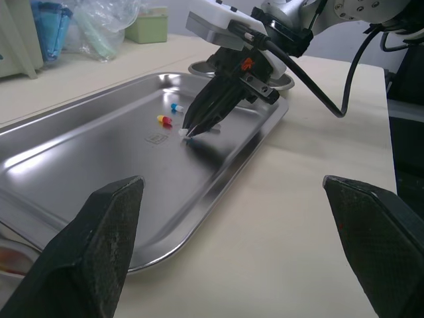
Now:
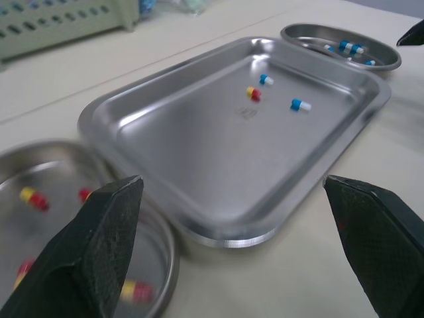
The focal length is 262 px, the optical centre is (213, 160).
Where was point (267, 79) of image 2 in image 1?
[177, 107]
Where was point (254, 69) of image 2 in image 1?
[166, 101]
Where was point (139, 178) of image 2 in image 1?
on the gripper
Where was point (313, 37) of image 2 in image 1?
hidden
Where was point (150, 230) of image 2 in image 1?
hidden
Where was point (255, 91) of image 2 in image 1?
[165, 118]
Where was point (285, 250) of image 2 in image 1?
[201, 267]
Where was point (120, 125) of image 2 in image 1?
[5, 166]
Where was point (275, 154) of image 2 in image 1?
[187, 172]
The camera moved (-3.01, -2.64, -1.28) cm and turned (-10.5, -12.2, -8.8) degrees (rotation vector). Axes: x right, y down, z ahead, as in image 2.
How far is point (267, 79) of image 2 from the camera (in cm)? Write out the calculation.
Match in image 1: (177, 107)
Lens distortion: small
With the camera's turn undone = (177, 107) rotated by (10.5, 12.2, 8.8) degrees = (245, 54)
Shift in y = 54 - 79 = -25 px
Pixels from centre = 54 - 160 = -106 px
Depth = (focal length · move down - pixels from centre · move ahead) / shift = (262 · (-2.64) - (-106) · (-1.28)) / (-25) = (-691.68 - 135.68) / (-25) = -827.36 / (-25) = 33.1 cm
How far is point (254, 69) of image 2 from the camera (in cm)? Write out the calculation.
Match in image 1: (166, 101)
Lens distortion: small
With the camera's turn undone = (166, 101) rotated by (10.5, 12.2, 8.8) degrees = (235, 46)
Shift in y = 46 - 69 = -23 px
Pixels from centre = 46 - 160 = -114 px
Depth = (focal length · move down - pixels from centre · move ahead) / shift = (262 · (-2.64) - (-114) · (-1.28)) / (-23) = (-691.68 - 145.92) / (-23) = -837.6 / (-23) = 36.4 cm
